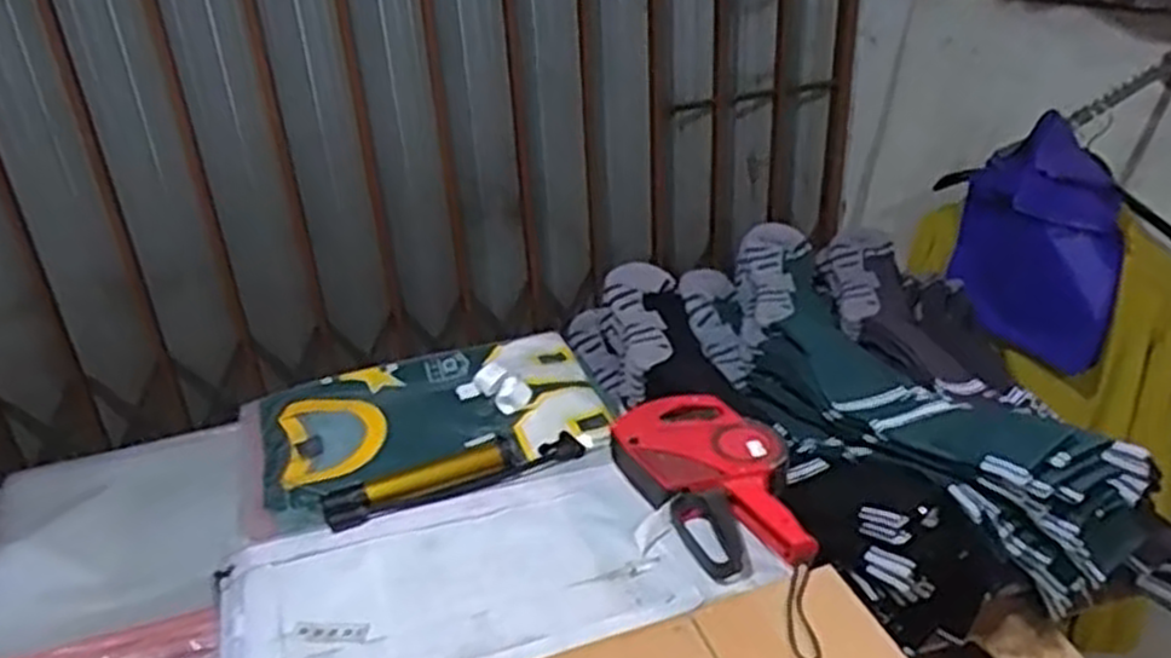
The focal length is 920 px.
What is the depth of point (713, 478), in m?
0.819
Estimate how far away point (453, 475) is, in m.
0.884
